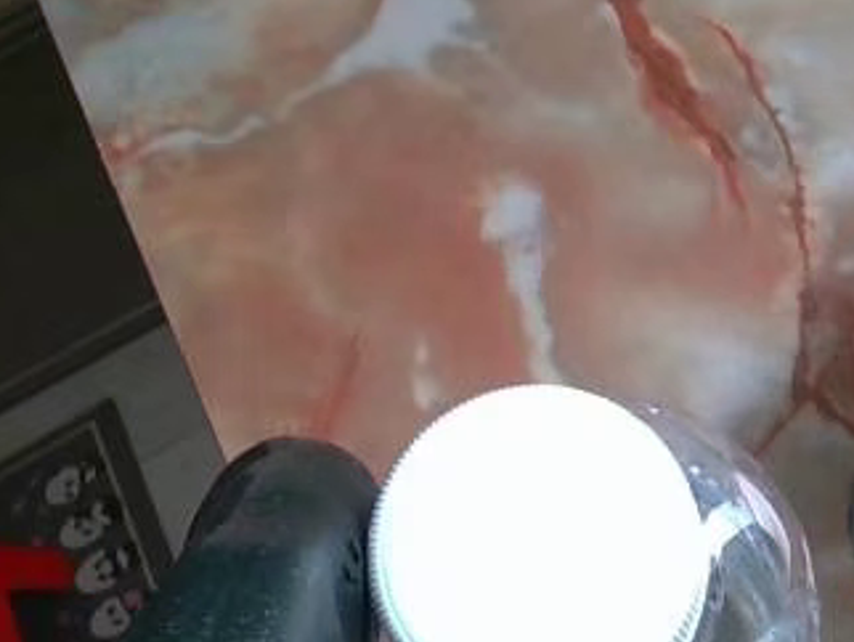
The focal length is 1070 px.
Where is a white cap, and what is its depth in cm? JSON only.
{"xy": [537, 539], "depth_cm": 8.7}
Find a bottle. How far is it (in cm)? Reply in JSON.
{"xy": [590, 571], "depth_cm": 8.6}
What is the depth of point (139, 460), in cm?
102.0
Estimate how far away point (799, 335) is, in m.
0.231
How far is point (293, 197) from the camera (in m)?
0.268
